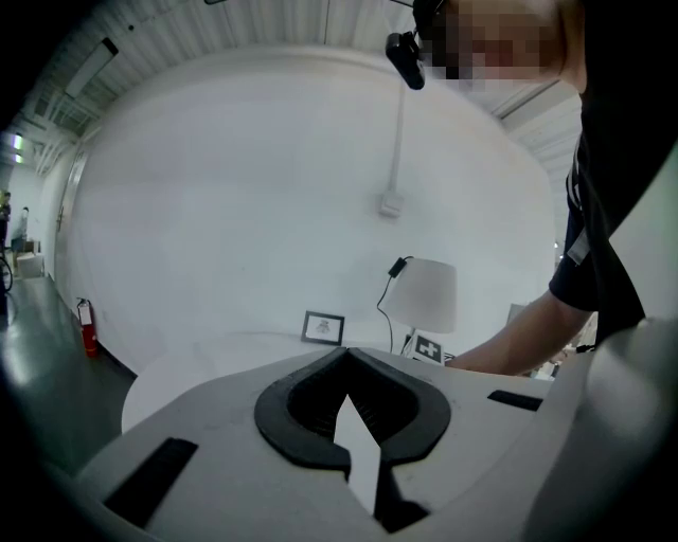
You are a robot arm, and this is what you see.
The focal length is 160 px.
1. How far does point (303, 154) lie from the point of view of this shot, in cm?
57.4 centimeters
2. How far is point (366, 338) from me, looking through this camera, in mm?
621 millimeters
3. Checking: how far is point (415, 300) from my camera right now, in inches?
14.5 inches
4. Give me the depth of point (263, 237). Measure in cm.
56.8 centimeters
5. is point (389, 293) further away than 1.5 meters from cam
No
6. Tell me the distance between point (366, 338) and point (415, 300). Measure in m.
0.337 meters
